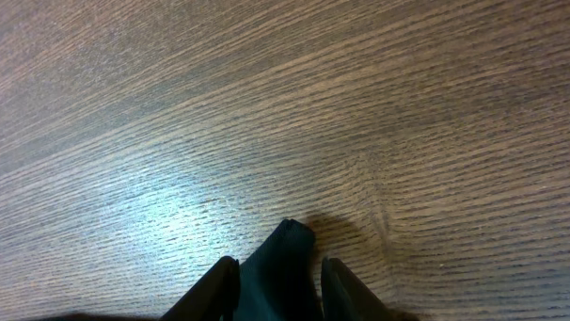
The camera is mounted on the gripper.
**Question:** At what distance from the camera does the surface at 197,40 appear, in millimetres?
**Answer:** 145

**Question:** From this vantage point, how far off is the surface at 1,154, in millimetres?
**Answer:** 188

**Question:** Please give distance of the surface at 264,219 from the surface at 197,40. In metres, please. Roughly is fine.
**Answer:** 0.09

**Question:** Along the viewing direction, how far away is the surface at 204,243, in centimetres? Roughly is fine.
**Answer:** 13

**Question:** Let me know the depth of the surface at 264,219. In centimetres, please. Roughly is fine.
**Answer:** 12

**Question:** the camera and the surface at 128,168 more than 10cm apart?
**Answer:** Yes.

